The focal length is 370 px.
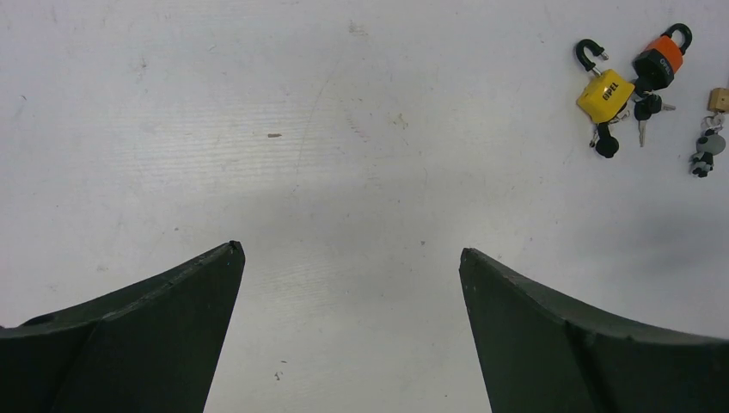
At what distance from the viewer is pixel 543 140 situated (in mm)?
416

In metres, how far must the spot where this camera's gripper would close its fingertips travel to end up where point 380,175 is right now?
0.24

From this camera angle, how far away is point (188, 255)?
0.34 meters

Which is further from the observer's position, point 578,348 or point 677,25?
point 677,25

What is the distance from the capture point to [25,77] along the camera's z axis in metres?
0.30

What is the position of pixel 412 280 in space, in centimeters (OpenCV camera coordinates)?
(5.3, 7.3, 39.7)

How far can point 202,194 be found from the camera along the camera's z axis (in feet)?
1.12

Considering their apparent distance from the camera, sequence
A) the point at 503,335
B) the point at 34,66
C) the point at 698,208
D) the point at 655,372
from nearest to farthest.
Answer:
the point at 655,372, the point at 503,335, the point at 34,66, the point at 698,208

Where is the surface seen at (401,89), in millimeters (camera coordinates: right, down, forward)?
(39, -123, 374)

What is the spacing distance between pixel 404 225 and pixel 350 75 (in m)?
0.16

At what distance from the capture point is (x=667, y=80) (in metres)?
0.42

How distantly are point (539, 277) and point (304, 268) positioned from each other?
0.27 meters

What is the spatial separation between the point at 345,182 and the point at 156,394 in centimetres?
29.2

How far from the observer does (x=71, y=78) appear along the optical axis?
311 mm

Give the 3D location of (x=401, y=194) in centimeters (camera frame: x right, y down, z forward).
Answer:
(4.1, -1.7, 38.5)

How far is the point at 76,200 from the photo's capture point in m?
0.32

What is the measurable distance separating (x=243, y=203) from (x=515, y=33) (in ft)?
1.10

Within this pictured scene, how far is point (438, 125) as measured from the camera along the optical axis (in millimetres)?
387

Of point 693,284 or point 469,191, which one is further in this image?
point 693,284

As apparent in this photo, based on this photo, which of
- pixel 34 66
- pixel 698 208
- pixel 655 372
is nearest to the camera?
pixel 655 372

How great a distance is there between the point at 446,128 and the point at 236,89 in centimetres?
21.1

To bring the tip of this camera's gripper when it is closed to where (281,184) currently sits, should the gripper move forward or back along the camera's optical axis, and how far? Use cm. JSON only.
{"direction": "forward", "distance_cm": 20.8}

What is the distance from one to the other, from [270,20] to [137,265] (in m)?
0.26

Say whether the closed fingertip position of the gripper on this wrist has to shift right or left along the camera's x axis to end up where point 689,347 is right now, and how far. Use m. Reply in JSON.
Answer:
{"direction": "right", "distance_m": 0.045}

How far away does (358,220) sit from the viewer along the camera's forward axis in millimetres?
377

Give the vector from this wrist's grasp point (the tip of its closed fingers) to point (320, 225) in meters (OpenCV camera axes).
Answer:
(-0.037, -0.002, 0.220)
